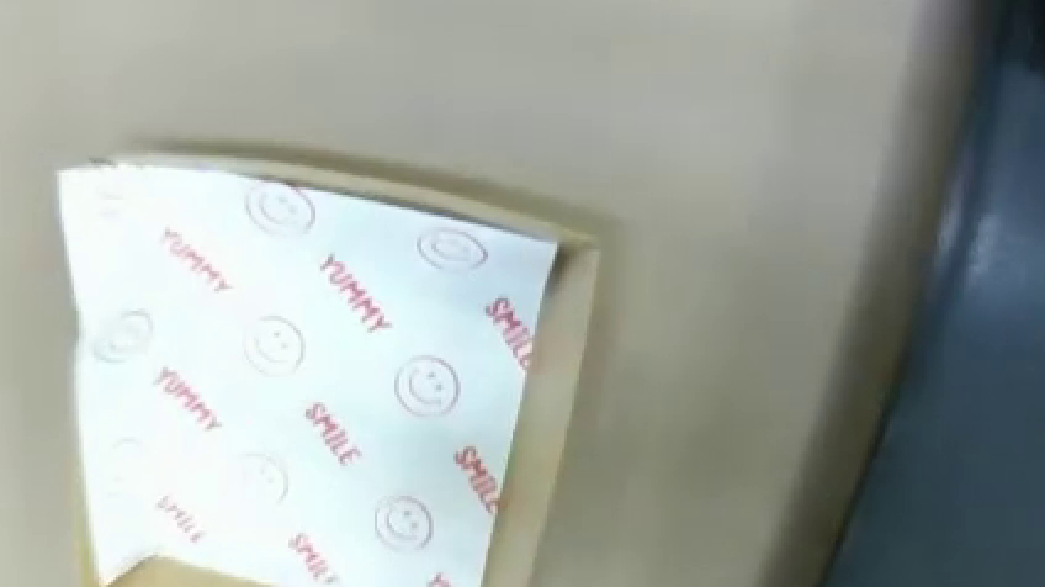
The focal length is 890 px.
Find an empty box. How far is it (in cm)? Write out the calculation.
Location: (316, 390)
Opposite edges: (73, 379), (556, 474)
Span in pixels = √((556 - 73)² + (474 - 379)²) = 492 px
Physical span ≈ 13.7 cm
Depth = focal length · physical span / span in pixels = 890 · 13.7 / 492 = 24.8 cm
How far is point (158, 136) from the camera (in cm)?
23.5
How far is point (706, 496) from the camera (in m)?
0.245
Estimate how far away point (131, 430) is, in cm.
24.8
